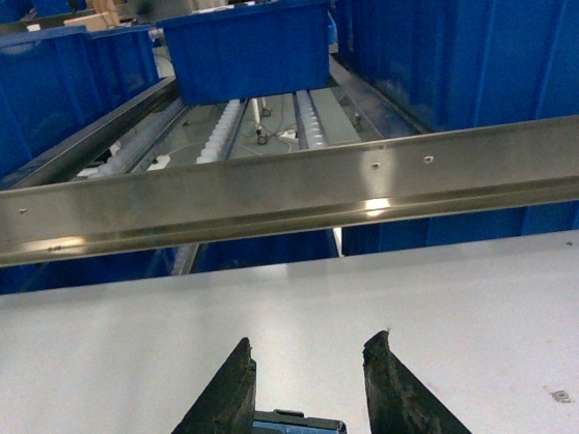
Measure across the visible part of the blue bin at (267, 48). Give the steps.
True size ≈ 31.9 cm
Endpoints: (173, 63), (327, 40)
Size in the image = √((327 - 173)² + (63 - 40)²) = 156 px
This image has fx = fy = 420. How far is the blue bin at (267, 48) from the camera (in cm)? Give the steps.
Depth = focal length · true size / size in the image = 420 · 31.9 / 156 = 85.9 cm
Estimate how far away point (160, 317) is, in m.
0.527
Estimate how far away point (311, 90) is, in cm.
88.9
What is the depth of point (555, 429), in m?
0.362
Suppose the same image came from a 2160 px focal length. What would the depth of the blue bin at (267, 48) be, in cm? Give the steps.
Depth = focal length · true size / size in the image = 2160 · 31.9 / 156 = 441.7 cm
